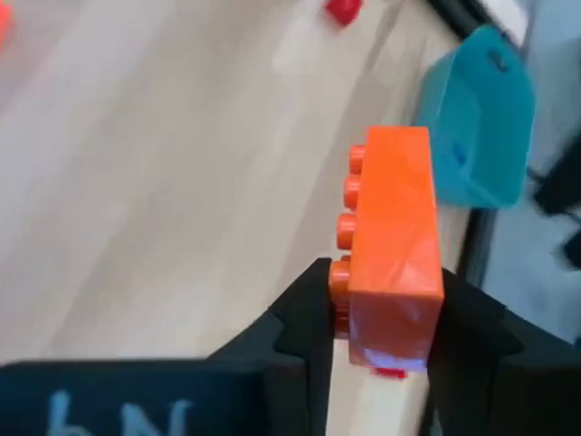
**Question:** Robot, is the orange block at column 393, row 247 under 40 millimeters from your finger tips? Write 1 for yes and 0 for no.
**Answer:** 1

